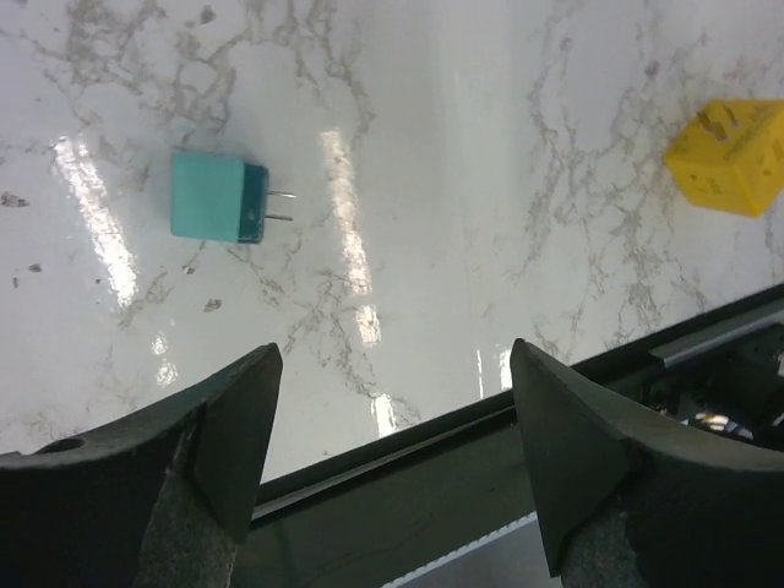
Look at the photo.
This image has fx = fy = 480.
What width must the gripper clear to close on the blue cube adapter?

0.044m.

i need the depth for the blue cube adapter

0.233m.

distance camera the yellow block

0.328m.

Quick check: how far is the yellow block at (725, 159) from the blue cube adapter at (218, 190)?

0.330m.

